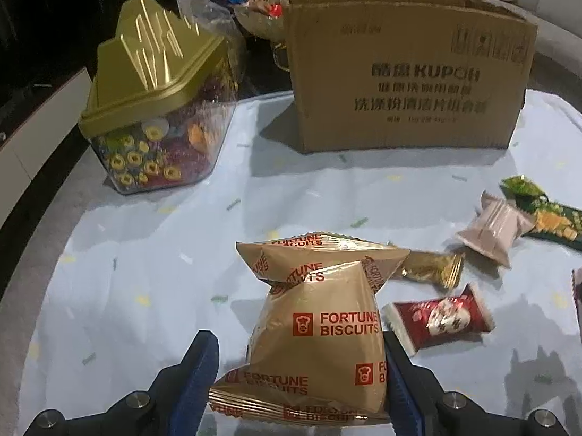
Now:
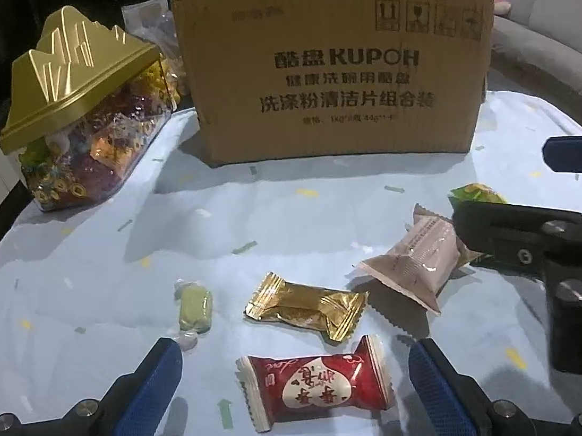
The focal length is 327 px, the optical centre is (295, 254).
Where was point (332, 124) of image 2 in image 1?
[409, 123]
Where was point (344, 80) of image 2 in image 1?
[423, 90]
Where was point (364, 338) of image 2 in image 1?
[468, 285]
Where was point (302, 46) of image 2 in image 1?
[395, 60]
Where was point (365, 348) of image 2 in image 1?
[469, 292]
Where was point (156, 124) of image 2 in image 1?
[228, 111]
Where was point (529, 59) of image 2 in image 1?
[540, 48]
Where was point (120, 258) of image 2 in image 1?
[241, 234]
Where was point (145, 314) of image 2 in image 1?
hidden
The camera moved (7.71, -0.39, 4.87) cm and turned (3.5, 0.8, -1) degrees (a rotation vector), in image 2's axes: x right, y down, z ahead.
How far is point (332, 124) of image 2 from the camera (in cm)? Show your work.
Same point in image 1: (409, 123)
Lens distortion: too large to triangulate
Depth by eye: about 24.0 cm
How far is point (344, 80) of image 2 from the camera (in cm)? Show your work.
Same point in image 1: (423, 90)
Lens distortion: too large to triangulate
Depth by eye: about 21.0 cm
